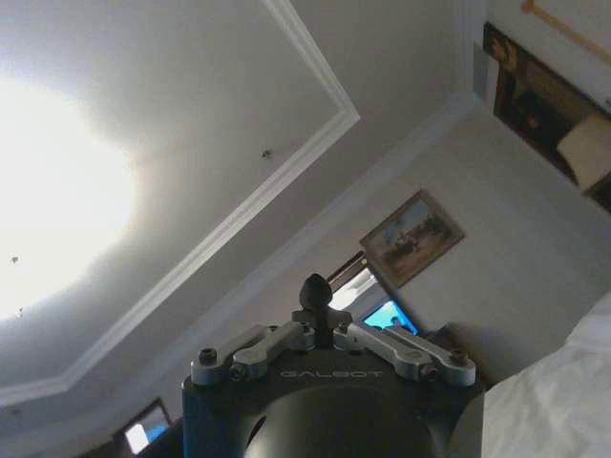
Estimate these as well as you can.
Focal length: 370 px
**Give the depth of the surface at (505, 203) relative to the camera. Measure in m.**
~2.98 meters.

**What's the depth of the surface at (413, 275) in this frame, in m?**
~3.16 meters.

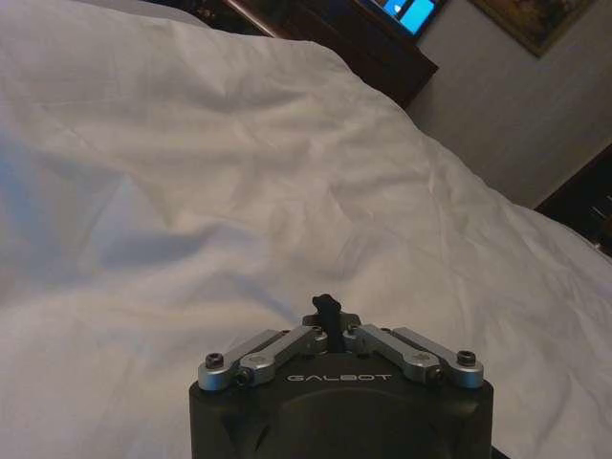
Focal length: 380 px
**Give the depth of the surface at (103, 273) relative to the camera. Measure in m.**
~0.19 meters.

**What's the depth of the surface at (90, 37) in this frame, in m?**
~0.26 meters.

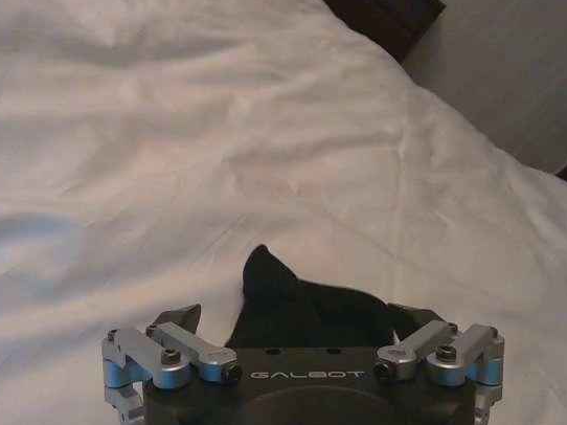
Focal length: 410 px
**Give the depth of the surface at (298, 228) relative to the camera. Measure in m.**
~0.33 meters.

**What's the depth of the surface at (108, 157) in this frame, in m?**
~0.27 meters.

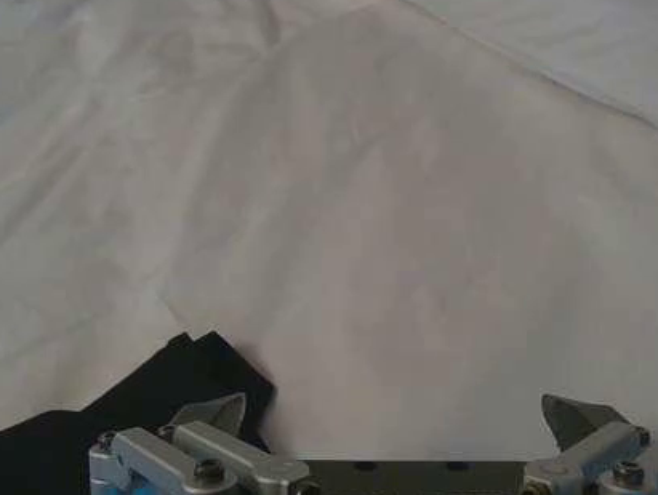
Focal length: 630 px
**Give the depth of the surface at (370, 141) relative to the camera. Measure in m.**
~0.40 meters.

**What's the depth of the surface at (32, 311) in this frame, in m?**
~0.38 meters.

